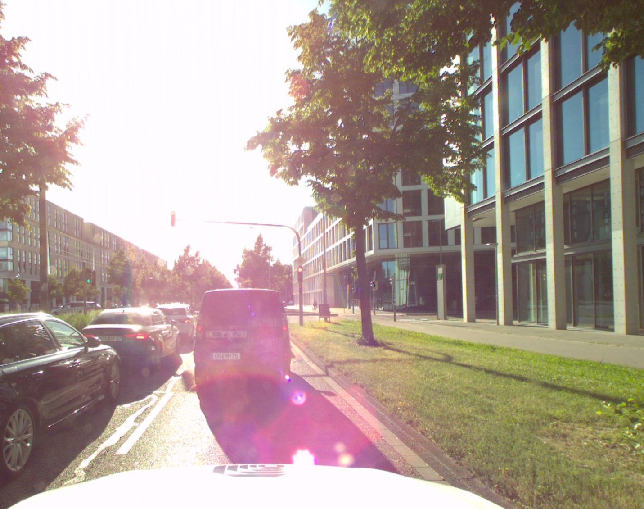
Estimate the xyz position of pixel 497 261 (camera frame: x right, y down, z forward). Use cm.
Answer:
(953, 54, 2693)

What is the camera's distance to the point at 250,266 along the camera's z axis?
6838 cm

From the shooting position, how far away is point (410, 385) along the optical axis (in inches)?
279

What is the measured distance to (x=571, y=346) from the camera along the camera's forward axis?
49.5 ft

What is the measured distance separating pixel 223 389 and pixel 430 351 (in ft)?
22.1

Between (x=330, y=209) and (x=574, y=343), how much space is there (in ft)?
30.0

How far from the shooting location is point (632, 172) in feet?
63.9

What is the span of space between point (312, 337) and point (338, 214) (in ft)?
15.1

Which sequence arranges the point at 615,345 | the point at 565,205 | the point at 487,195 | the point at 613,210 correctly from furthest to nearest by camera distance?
the point at 487,195, the point at 565,205, the point at 613,210, the point at 615,345

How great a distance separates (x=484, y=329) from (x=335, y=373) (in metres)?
16.4

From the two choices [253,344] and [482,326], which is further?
[482,326]

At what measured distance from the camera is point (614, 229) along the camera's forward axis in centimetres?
1964

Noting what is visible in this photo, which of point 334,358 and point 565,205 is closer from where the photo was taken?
point 334,358

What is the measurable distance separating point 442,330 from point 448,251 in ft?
95.5

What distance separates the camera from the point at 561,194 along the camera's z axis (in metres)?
23.2

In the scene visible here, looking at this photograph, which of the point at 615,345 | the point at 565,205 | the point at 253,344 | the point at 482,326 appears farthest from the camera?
the point at 482,326

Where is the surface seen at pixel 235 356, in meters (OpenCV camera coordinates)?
(-1.54, 1.76, 7.36)

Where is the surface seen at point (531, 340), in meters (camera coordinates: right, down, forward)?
(7.34, 3.17, 17.22)

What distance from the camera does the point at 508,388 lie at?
7.21 m

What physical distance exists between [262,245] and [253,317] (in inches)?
2451

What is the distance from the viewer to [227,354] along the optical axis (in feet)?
23.9

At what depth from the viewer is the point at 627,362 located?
38.0 ft
